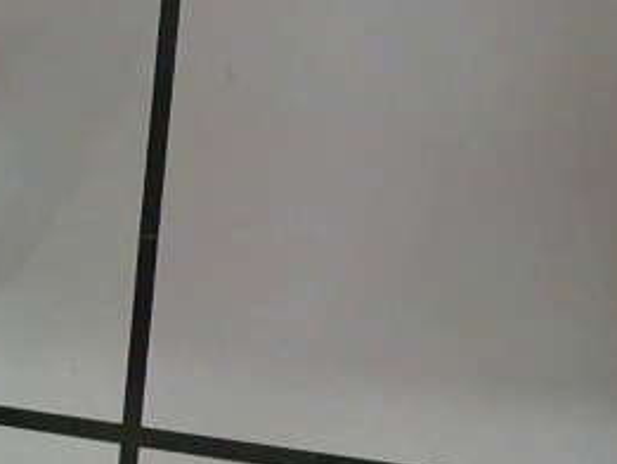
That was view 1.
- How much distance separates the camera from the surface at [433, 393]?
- 16.6 cm
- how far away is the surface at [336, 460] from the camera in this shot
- 16.9 cm
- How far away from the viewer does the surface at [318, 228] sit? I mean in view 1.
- 17.2 cm
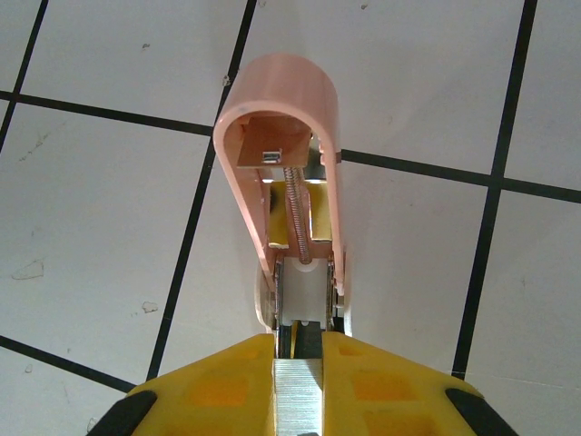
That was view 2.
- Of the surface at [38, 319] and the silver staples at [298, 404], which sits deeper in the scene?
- The surface at [38, 319]
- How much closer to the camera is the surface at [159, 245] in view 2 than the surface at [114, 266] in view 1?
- 4.4 cm
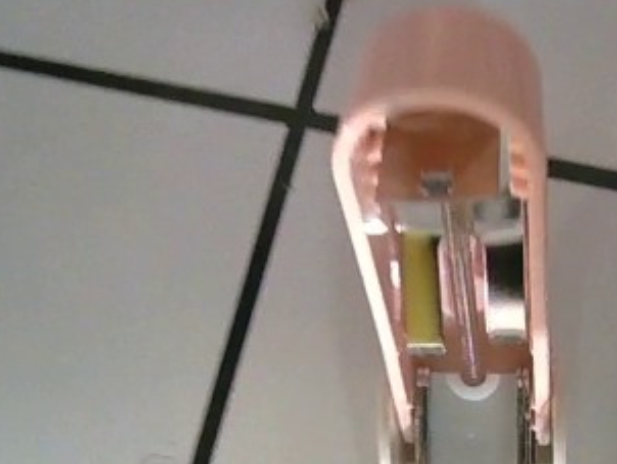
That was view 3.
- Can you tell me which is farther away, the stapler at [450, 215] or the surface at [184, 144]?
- The surface at [184, 144]
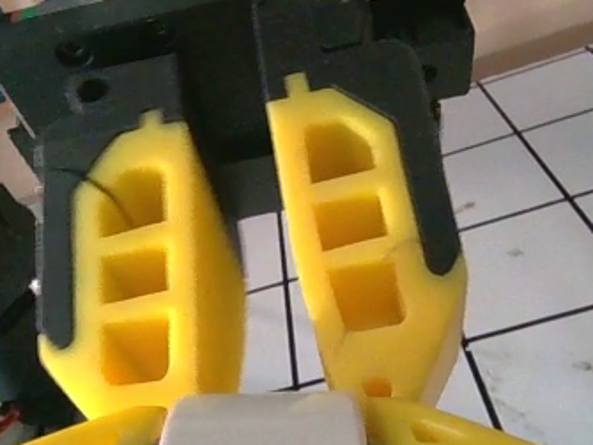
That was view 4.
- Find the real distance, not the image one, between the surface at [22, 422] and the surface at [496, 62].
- 53.7 cm
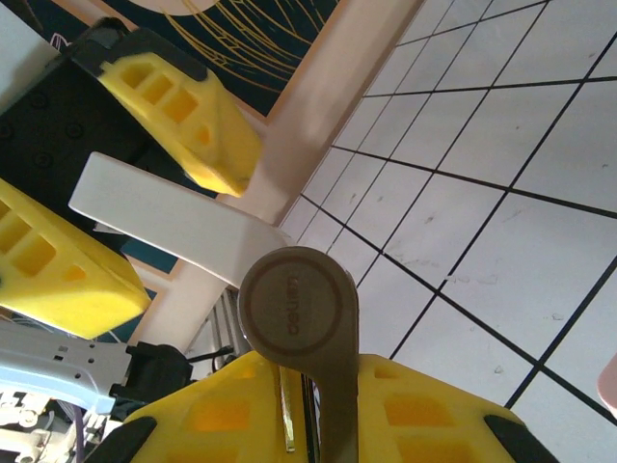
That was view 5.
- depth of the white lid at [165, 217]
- 10.1 cm
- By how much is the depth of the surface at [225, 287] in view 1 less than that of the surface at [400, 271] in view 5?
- 18.8 cm
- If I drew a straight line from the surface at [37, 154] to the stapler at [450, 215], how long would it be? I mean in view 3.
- 11.0 cm
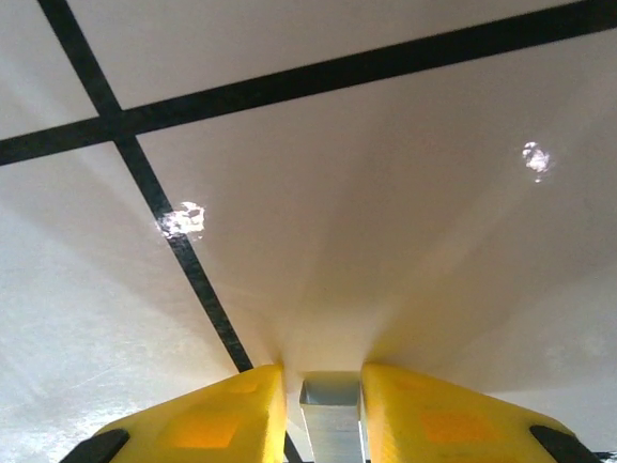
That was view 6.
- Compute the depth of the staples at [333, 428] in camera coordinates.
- 9.2 cm
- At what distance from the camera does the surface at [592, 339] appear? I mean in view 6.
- 7.8 cm
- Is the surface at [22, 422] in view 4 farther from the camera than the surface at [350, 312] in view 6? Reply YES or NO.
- YES
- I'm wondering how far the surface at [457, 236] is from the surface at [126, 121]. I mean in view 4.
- 5.7 cm
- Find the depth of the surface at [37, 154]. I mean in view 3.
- 17.3 cm
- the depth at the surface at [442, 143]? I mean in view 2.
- 12.0 cm
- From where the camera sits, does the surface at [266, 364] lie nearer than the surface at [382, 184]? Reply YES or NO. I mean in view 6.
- NO
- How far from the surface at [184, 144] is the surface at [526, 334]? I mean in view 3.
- 8.5 cm
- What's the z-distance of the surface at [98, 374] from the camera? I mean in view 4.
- 10.7 cm
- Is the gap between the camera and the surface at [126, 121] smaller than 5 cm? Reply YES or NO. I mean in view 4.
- NO
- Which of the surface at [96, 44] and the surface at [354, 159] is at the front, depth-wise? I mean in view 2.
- The surface at [354, 159]
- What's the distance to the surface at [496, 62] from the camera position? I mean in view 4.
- 70.2 cm
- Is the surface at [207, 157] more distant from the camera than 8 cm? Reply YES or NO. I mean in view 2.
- YES
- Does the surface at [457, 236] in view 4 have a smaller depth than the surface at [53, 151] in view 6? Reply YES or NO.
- NO
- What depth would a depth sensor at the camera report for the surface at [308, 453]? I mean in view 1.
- 17.0 cm
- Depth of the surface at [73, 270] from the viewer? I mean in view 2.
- 14.1 cm
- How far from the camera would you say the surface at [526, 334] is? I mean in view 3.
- 10.6 cm
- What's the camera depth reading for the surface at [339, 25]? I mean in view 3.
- 16.1 cm
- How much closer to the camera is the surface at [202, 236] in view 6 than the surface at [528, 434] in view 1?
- 8.9 cm
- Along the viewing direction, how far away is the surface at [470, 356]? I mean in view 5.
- 26.0 cm
